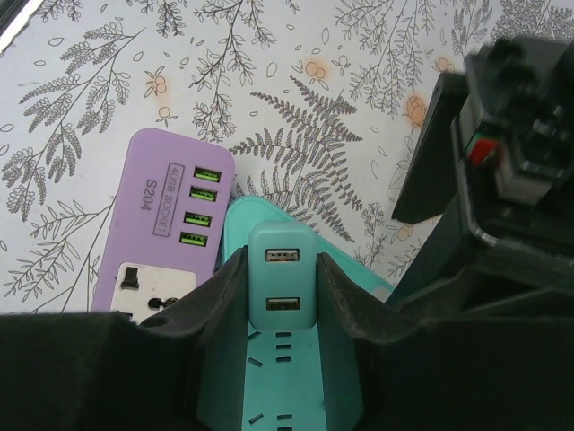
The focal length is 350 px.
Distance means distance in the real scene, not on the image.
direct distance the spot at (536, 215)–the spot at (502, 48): 0.071m
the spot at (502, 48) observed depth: 0.124m
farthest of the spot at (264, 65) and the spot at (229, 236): The spot at (264, 65)
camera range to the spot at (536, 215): 0.085m
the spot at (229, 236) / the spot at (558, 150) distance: 0.130m
